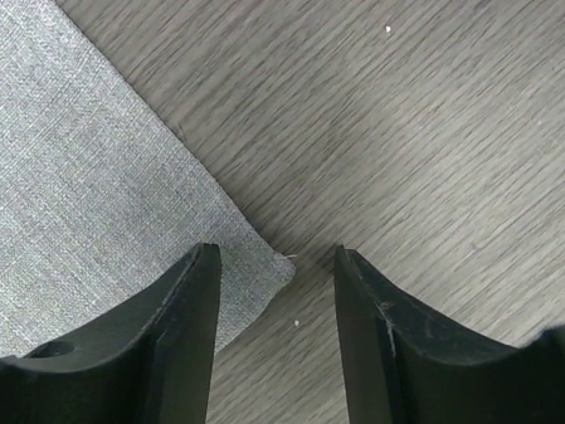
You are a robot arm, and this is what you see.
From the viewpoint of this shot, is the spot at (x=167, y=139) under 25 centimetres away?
Yes

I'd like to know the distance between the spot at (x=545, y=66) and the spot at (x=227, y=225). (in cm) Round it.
Roughly 10 centimetres in a straight line.

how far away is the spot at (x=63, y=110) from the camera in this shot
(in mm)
I'd estimate 147 millimetres.

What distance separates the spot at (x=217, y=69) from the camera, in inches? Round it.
Roughly 6 inches.

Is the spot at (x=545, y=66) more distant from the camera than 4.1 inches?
Yes

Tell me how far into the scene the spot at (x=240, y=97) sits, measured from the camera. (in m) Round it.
That's 0.14 metres.

